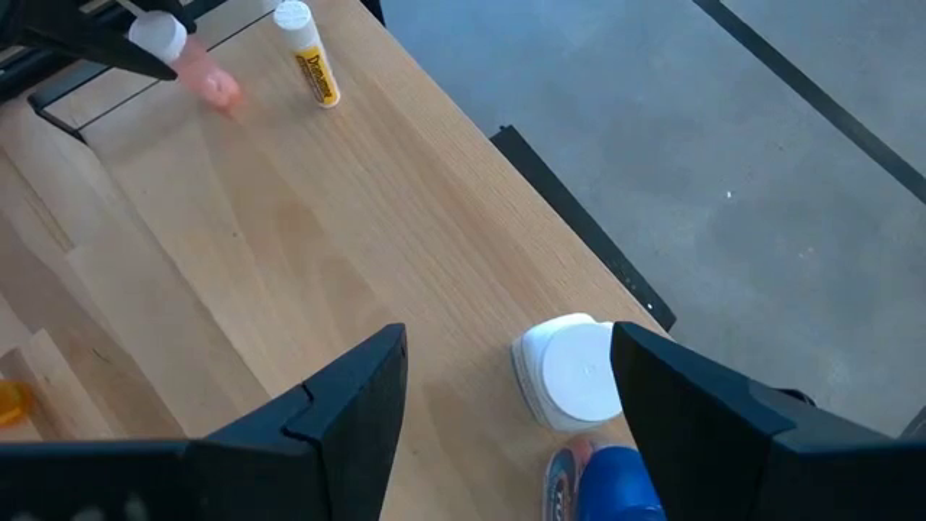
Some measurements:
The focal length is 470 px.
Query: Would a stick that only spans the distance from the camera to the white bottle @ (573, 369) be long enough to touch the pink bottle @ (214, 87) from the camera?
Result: no
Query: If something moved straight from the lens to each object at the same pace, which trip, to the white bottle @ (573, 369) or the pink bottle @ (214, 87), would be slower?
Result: the pink bottle
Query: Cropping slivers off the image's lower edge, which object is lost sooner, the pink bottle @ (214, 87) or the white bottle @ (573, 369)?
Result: the white bottle
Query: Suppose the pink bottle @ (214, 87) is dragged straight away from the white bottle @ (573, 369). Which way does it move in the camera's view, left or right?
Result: left
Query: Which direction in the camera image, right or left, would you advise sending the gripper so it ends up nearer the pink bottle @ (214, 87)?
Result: left
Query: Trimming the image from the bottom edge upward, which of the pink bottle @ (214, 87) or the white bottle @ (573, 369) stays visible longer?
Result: the pink bottle
